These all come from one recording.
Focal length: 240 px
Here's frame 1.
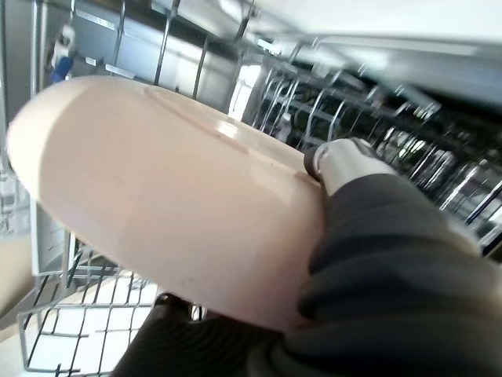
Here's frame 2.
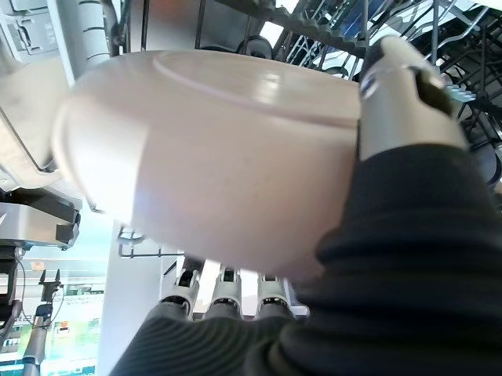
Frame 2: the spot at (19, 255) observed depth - 1438 mm
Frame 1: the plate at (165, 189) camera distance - 71 mm
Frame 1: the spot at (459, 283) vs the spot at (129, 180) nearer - the spot at (459, 283)
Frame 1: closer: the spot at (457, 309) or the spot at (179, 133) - the spot at (457, 309)
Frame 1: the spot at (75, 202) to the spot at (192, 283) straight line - 43 mm
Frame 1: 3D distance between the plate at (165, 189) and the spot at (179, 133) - 21 mm
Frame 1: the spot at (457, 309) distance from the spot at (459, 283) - 5 mm
